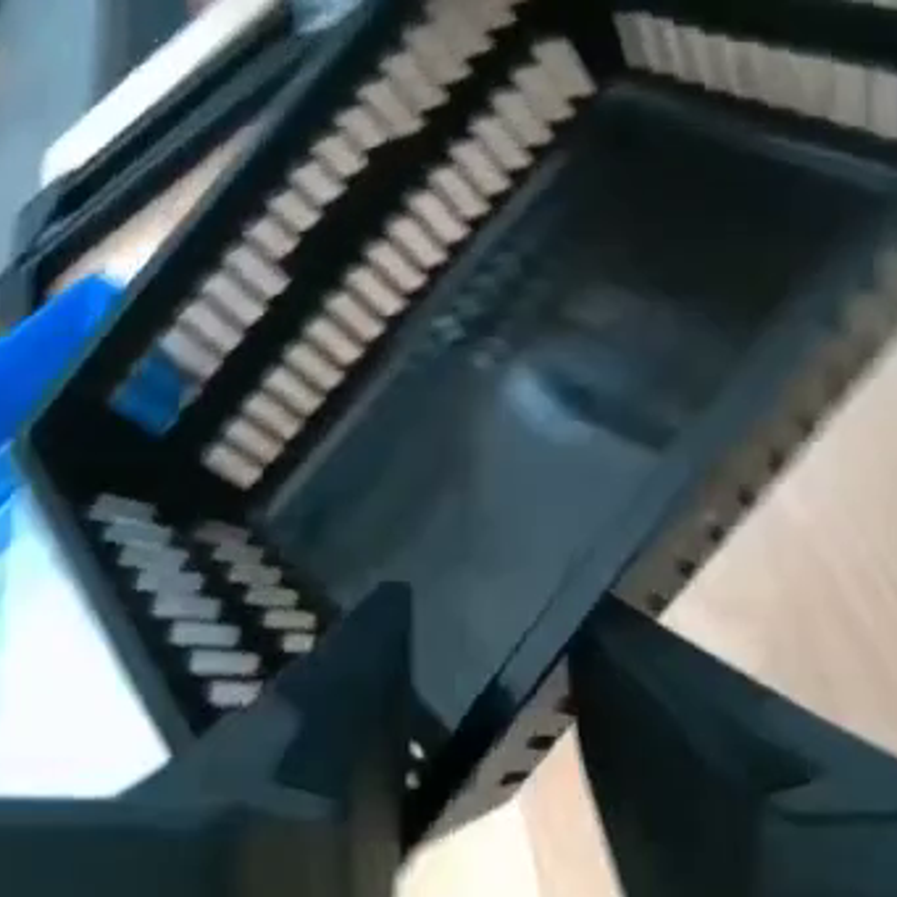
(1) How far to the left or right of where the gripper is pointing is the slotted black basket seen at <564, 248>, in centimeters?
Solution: 2.0 cm right
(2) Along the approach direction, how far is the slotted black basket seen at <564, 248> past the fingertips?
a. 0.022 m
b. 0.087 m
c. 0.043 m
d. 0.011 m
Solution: b
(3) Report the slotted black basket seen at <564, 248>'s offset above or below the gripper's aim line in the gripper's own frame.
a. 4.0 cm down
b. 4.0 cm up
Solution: b
